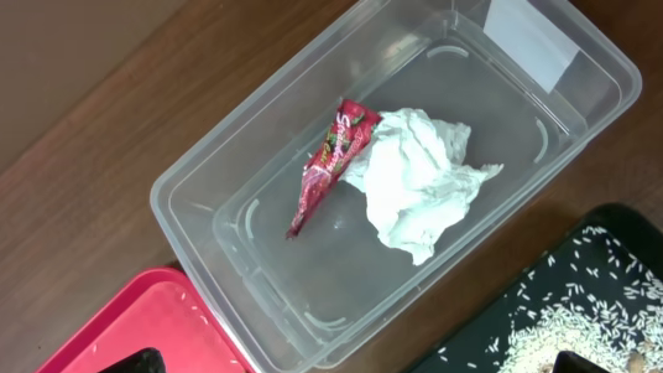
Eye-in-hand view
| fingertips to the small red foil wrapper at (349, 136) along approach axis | 0.282 m. |
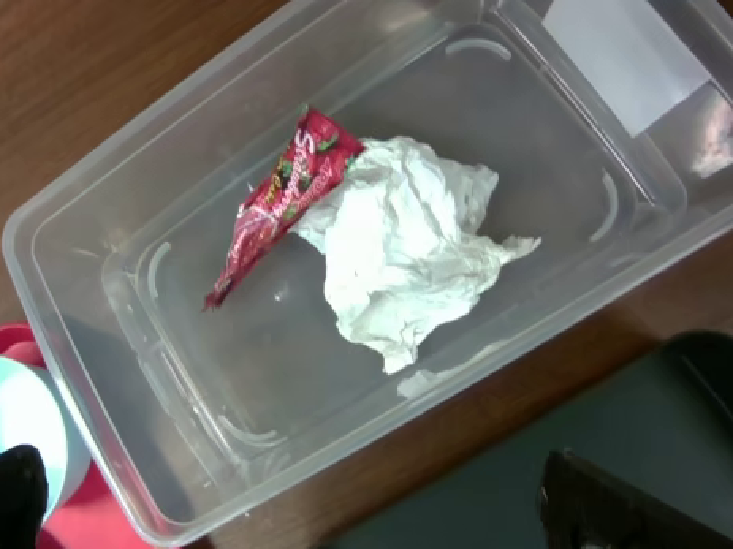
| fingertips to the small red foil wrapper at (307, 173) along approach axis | 0.228 m. |
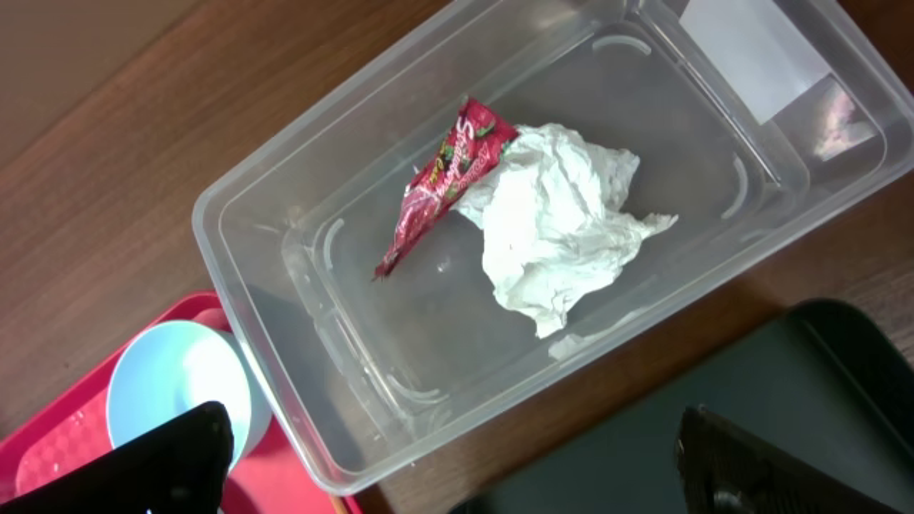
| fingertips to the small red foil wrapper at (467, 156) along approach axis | 0.228 m. |
